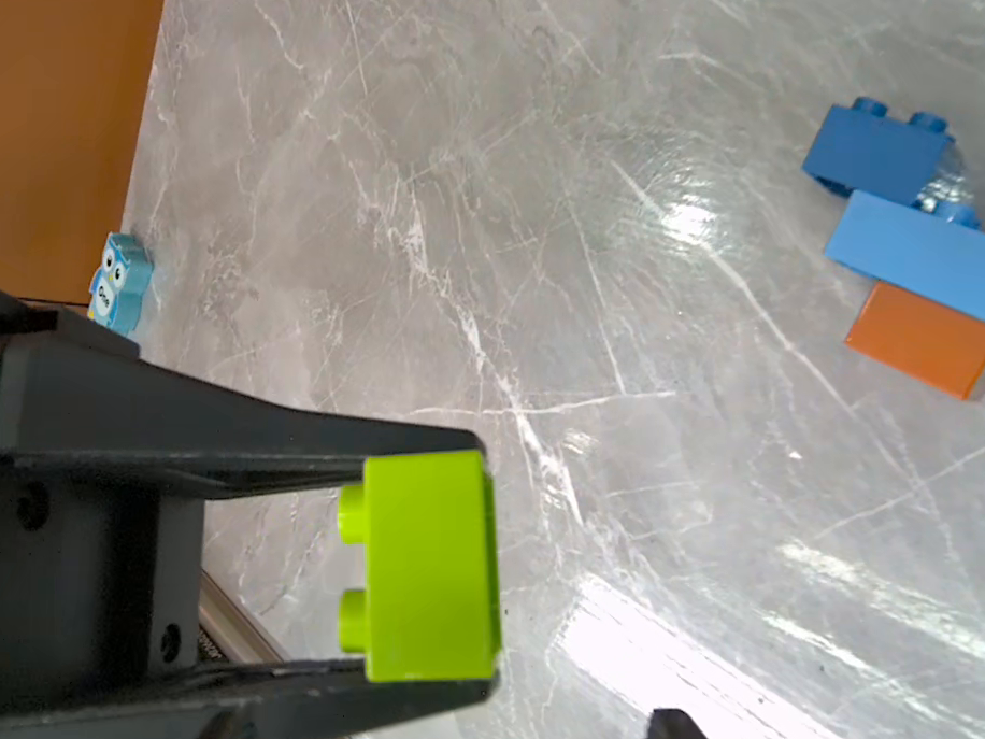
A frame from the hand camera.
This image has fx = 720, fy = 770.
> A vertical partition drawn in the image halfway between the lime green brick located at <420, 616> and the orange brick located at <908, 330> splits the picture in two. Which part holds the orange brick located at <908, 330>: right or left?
right
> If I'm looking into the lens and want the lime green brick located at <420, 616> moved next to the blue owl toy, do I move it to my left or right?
right
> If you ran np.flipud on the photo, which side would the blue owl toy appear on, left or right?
left
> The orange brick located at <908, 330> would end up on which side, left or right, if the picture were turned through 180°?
left
